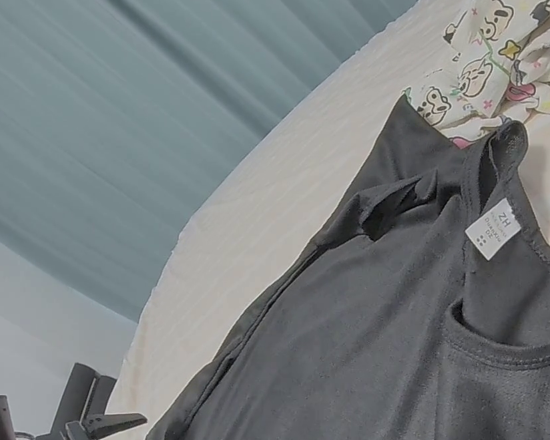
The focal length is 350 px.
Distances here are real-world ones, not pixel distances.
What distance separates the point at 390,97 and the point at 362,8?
3.525 ft

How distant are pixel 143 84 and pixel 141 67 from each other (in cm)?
8.0

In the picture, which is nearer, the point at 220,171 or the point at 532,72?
the point at 532,72

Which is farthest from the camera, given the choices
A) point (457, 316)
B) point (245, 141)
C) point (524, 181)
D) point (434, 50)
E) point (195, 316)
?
point (245, 141)

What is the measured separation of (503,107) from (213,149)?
64.95 inches

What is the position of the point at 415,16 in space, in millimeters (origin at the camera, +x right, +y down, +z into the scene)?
(337, -581, 861)

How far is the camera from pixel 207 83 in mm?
1618

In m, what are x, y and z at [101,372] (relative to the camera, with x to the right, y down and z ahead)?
(-1.222, 0.933, 2.228)

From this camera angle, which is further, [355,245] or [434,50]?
[434,50]

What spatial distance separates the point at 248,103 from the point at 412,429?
5.372ft

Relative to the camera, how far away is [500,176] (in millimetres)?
176

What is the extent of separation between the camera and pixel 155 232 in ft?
7.049

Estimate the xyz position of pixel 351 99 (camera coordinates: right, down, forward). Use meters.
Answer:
(0.144, -0.252, 0.708)

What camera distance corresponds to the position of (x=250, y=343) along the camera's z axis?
0.374 m

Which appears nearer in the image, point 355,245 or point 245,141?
point 355,245

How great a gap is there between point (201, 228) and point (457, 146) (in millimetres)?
1015

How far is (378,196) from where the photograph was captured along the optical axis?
27.5 cm

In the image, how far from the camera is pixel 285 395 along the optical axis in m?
0.267

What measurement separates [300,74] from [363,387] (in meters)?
1.529

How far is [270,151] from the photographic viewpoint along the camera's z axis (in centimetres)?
103.7

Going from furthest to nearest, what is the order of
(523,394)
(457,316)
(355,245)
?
(355,245) > (457,316) > (523,394)

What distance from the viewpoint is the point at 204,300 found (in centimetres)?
65.1

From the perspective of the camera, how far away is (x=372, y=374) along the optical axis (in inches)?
7.87
